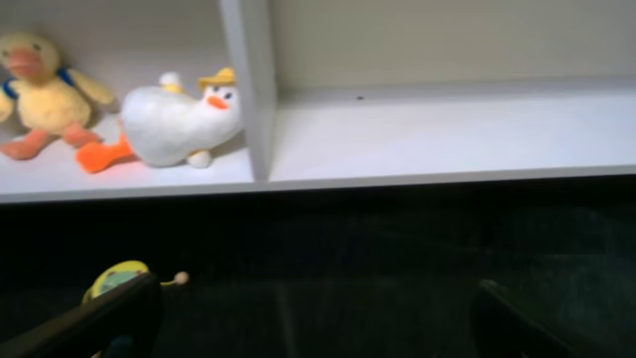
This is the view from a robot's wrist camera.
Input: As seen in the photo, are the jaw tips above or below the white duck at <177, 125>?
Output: below
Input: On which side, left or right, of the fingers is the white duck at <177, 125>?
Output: left
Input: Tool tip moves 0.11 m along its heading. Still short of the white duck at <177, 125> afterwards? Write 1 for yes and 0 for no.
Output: 1
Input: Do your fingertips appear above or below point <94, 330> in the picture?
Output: above
